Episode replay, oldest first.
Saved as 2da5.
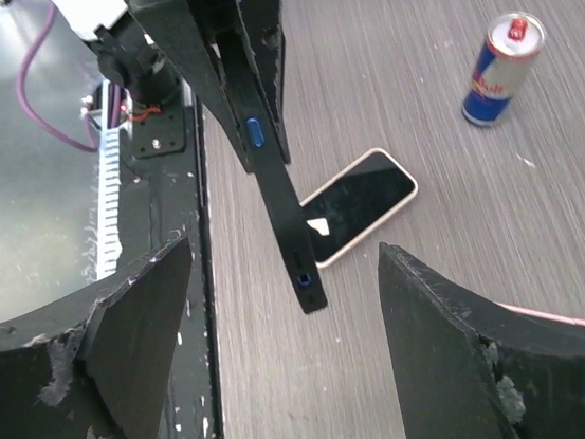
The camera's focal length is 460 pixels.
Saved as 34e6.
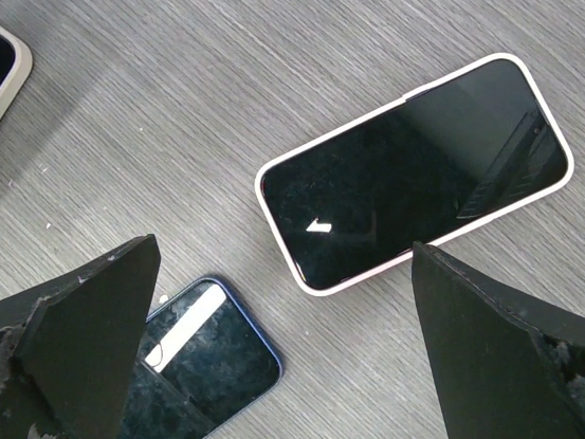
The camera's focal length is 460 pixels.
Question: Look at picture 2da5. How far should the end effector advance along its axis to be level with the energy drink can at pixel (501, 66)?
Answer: 29.7 centimeters

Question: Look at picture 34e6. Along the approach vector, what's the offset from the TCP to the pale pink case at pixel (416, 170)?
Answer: 7.8 centimeters

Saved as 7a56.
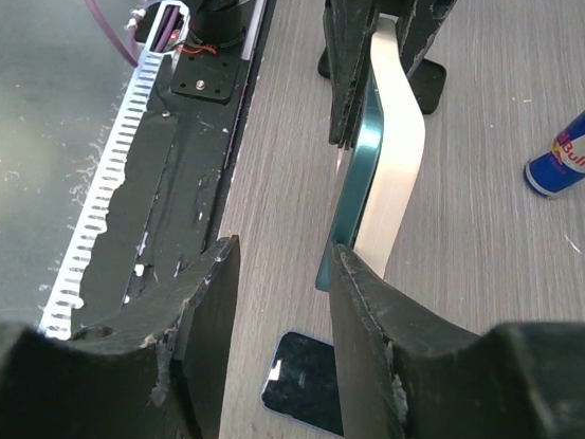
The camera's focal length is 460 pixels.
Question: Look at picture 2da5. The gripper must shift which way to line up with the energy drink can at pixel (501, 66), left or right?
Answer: right

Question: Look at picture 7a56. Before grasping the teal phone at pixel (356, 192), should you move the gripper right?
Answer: yes

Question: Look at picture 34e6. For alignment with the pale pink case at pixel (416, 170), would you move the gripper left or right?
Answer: right

